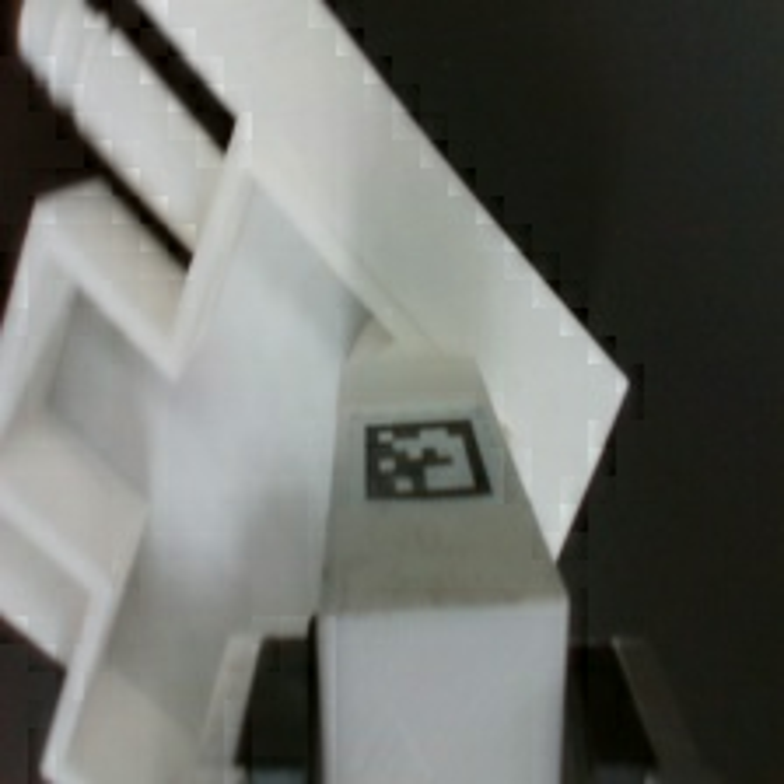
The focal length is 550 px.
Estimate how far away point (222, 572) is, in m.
0.165
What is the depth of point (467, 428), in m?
0.093
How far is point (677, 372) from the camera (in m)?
0.166
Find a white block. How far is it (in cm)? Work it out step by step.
Pixel: (442, 628)
Edge pixels: (327, 568), (554, 568)
Size in the image = 554 - 327 = 227 px
Real size ≈ 2.9 cm
Distance from the camera = focal length * real size / size in the image = 550 * 2.9 / 227 = 7.0 cm
